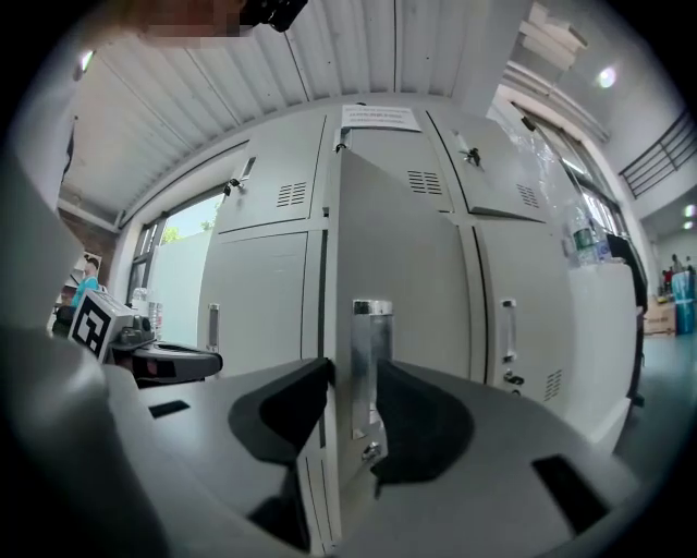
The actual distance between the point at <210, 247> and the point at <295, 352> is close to 34.6 cm.
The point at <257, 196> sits 35.5 cm from the camera.
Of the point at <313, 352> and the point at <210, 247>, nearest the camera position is the point at <313, 352>.
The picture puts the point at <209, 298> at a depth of 31.4 cm.
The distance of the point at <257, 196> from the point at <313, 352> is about 38.3 cm.
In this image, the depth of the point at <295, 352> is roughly 26.5 cm.
